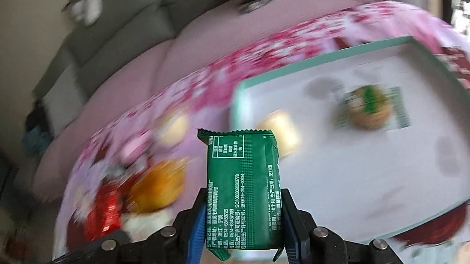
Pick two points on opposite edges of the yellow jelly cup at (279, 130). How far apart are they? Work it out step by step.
True span ~ 4.7 cm
Opposite edges: (268, 115), (295, 150)
Span in pixels = sqrt((295 - 268)**2 + (150 - 115)**2) = 44 px
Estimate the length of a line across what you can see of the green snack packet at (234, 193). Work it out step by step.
True span ~ 3.8 cm
Opposite edges: (206, 195), (280, 190)
Span in pixels = sqrt((280 - 206)**2 + (195 - 190)**2) = 74 px
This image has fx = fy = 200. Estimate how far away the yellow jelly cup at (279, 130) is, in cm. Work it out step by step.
Distance = focal length * true span / span in pixels = 200 * 4.7 / 44 = 21.4 cm
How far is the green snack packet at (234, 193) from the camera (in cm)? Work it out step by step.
Distance = focal length * true span / span in pixels = 200 * 3.8 / 74 = 10.3 cm
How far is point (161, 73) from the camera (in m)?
0.585
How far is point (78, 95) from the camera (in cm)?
104.0
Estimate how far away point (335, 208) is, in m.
0.164
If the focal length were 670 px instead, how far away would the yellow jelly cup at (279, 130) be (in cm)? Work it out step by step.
Distance = focal length * true span / span in pixels = 670 * 4.7 / 44 = 71.6 cm
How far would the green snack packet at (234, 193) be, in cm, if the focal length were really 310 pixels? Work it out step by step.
Distance = focal length * true span / span in pixels = 310 * 3.8 / 74 = 15.9 cm
